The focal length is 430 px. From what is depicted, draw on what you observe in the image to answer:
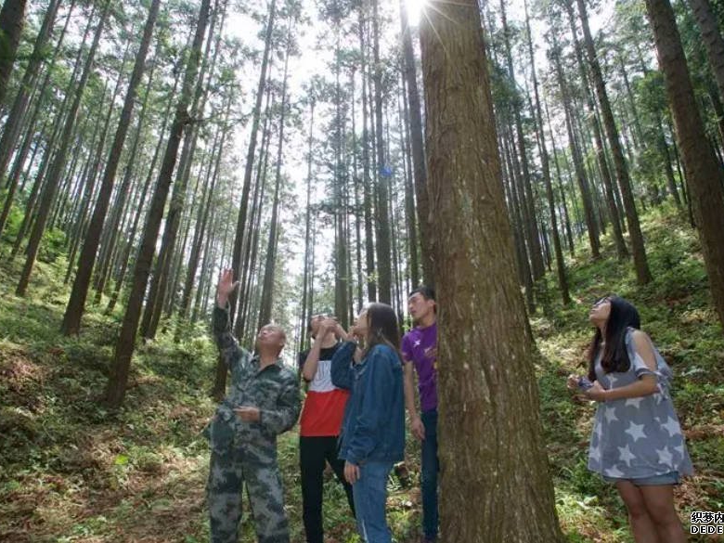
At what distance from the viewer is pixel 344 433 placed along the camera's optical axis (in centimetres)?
317

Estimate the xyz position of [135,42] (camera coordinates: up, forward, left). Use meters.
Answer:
(9.66, 18.08, 9.53)

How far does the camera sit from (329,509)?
15.9 feet

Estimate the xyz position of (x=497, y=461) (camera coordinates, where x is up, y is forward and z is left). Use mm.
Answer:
(-883, 2025, -630)

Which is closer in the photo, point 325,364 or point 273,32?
point 325,364

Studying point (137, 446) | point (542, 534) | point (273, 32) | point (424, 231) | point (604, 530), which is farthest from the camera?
point (273, 32)

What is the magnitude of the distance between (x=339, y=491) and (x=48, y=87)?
946 inches

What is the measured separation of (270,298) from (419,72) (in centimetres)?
1121

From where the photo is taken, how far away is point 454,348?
7.32 ft

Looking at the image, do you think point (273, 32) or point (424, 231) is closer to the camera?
point (424, 231)

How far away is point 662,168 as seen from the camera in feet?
68.1

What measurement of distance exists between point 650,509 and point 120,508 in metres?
5.51

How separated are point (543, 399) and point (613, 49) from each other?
12848 millimetres

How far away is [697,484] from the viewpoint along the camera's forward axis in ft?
13.4

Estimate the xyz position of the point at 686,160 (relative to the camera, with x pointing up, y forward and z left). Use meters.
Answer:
(1.67, 6.58, -4.85)

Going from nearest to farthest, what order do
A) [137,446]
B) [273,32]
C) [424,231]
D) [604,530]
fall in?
[604,530]
[137,446]
[424,231]
[273,32]

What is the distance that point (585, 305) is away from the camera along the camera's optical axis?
14082 millimetres

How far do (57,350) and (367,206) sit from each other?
965cm

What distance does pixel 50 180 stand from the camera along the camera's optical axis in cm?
1462

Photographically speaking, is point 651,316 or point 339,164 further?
point 339,164

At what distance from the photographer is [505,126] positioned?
18813 mm

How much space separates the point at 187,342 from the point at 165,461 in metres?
10.1

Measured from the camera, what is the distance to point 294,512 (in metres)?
4.89
